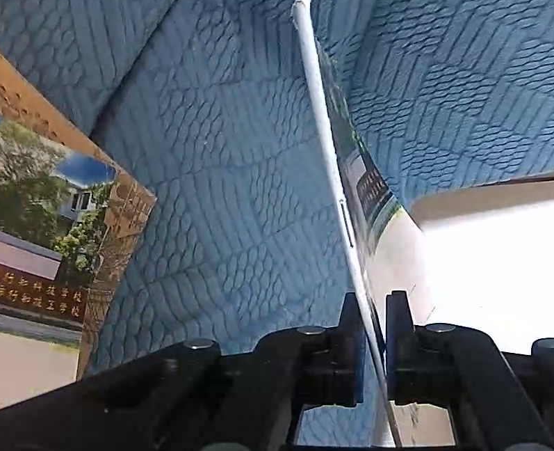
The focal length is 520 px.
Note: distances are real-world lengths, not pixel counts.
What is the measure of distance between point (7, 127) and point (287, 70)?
0.280 meters

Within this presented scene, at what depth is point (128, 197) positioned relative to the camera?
0.310 meters

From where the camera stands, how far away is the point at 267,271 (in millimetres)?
413

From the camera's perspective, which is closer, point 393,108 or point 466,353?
point 466,353

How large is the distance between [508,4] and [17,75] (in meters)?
0.330

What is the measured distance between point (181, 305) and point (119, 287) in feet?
0.163

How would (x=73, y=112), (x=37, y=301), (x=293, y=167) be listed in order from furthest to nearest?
(x=293, y=167), (x=73, y=112), (x=37, y=301)

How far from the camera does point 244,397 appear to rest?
7.8cm

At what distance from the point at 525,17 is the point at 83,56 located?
1.021 feet

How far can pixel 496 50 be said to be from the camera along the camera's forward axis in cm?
37.2

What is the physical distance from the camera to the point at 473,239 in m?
0.636

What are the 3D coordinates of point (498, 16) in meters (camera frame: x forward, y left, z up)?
(0.339, -0.161, 0.156)

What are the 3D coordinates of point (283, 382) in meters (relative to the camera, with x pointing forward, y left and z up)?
(0.082, 0.000, -0.026)

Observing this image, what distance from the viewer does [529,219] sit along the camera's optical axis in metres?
0.592

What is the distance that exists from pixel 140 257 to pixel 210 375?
9.66 inches

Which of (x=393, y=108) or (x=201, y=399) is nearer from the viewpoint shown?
(x=201, y=399)

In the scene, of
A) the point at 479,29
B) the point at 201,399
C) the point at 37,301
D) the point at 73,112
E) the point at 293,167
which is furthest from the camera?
the point at 293,167

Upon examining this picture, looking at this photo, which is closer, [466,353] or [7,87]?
[466,353]

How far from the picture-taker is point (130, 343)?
1.020 feet

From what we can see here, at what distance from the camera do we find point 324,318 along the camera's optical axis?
0.465 meters

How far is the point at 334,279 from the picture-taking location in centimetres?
48.4

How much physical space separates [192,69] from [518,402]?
1.123ft

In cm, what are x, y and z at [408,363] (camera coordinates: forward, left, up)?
(9.7, -2.5, -2.7)
